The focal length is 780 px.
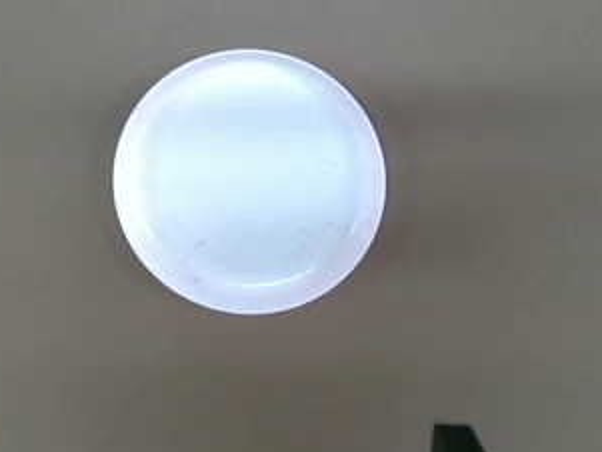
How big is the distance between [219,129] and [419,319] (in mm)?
199

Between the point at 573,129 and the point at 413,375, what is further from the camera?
the point at 413,375

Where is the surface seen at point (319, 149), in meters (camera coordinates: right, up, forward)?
(0.012, 0.053, 0.530)

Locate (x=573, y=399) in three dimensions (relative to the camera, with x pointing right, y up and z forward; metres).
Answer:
(0.199, -0.126, 0.590)

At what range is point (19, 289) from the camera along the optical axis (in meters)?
0.57

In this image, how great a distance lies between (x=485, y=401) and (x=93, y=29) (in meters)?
0.39

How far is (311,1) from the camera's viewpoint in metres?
0.51

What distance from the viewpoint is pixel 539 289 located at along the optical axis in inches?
22.30

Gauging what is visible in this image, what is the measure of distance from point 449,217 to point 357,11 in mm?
157

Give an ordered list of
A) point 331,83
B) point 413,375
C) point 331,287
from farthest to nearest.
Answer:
point 413,375 > point 331,287 > point 331,83

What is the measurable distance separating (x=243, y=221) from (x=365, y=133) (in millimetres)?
105

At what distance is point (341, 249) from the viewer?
545mm

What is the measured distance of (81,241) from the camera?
55.6 cm

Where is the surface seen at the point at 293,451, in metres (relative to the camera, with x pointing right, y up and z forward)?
(-0.007, -0.170, 0.604)

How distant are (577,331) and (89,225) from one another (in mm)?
360

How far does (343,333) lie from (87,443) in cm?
21.6

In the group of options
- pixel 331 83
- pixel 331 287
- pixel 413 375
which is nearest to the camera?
pixel 331 83

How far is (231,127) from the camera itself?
0.53 m

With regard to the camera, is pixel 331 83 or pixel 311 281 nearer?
pixel 331 83

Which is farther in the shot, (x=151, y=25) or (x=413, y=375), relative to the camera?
(x=413, y=375)

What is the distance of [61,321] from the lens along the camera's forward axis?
0.57 metres

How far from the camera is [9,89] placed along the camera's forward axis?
1.716 ft

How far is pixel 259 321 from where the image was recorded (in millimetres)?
574
